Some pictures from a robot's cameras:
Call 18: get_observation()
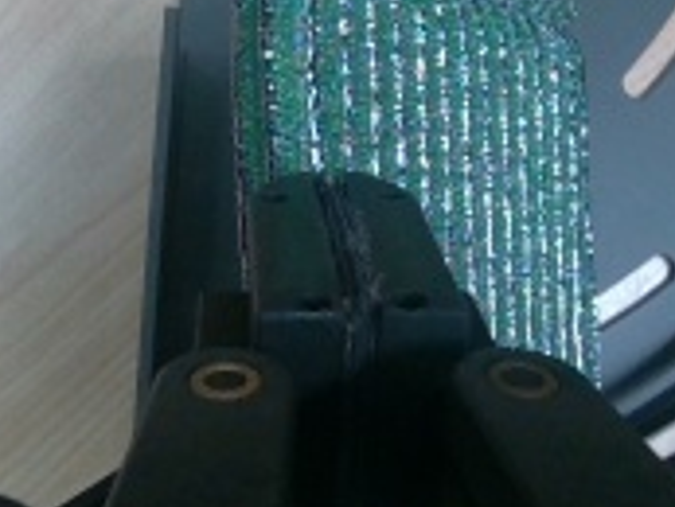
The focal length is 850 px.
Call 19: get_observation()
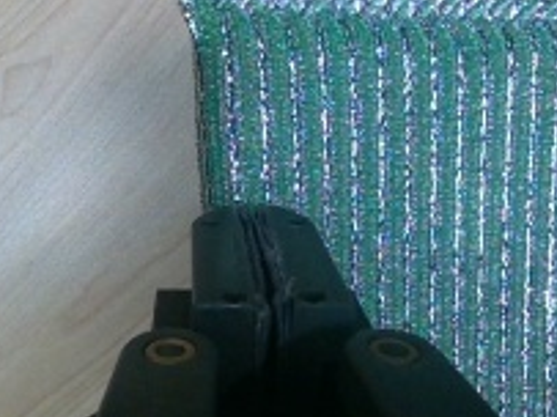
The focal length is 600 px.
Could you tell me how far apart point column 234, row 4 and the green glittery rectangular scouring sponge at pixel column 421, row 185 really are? 5.2 cm
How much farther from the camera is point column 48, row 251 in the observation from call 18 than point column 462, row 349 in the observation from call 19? 7.7 cm
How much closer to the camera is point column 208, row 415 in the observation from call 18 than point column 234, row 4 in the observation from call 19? 5.2 cm
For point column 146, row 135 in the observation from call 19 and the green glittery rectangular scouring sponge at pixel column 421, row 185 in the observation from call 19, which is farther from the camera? point column 146, row 135 in the observation from call 19
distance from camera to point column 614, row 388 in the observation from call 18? 22.9 cm
